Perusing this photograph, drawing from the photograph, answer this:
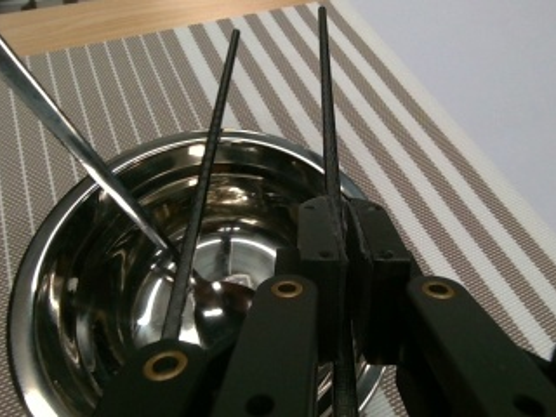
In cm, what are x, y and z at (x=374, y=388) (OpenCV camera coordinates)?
(2.6, 4.9, 10.1)

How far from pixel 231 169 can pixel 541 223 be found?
0.605 ft

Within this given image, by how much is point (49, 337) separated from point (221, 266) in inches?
3.03

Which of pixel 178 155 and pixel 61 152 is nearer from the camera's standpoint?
pixel 178 155

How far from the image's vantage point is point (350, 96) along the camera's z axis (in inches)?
10.41

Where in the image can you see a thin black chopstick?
[325,122]

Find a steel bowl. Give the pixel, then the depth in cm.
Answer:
[32, 261], 14.2 cm

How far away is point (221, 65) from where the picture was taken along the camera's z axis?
27.6 centimetres

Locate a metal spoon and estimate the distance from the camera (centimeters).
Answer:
[44,108], 15.3 centimeters

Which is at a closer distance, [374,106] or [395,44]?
[374,106]

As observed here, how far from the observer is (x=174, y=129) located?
0.24 meters

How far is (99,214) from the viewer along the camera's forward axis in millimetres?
162

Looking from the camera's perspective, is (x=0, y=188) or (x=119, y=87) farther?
(x=119, y=87)

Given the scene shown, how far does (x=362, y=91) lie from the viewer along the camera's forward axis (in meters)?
0.27

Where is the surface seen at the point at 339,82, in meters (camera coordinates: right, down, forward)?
(0.045, -0.091, 0.271)

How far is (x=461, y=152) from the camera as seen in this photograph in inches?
9.49

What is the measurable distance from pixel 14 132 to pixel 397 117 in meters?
0.24

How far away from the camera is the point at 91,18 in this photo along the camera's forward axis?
0.33 meters

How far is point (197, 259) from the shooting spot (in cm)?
19.2

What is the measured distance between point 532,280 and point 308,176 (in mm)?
139
